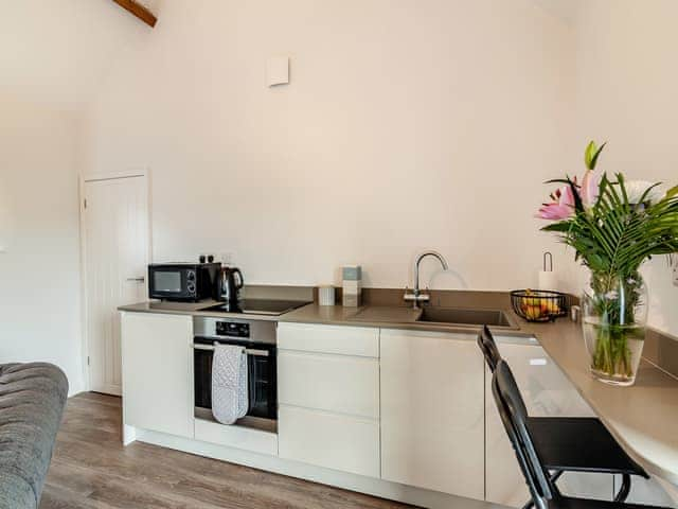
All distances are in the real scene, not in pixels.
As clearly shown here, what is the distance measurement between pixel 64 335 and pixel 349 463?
2.84 meters

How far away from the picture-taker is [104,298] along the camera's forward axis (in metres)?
3.27

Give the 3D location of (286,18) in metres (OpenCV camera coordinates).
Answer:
(-0.37, -1.68, 2.59)

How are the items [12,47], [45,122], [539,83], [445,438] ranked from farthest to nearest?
[45,122]
[12,47]
[539,83]
[445,438]

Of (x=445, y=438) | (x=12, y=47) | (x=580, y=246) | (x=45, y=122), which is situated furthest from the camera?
(x=45, y=122)

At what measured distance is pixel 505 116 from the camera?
2156 millimetres

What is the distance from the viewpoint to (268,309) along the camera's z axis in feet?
8.07

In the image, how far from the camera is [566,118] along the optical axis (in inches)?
80.7

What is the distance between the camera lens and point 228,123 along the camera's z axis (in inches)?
110

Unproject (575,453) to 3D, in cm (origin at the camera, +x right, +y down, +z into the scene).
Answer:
(74, 62, 113)

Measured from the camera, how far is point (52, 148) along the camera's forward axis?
123 inches

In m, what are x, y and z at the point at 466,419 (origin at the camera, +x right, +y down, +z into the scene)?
(0.61, 0.78, 1.72)

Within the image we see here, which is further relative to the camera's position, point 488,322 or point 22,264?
point 22,264

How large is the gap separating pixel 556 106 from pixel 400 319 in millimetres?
1506

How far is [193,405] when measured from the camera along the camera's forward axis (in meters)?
2.24

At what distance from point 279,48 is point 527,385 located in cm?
264

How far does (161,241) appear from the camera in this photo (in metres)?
3.06

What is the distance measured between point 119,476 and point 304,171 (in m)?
2.20

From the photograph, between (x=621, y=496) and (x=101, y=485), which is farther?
(x=101, y=485)

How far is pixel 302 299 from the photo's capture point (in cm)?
259

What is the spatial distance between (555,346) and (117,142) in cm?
359

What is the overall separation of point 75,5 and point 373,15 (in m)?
2.18

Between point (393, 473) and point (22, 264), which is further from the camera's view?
point (22, 264)
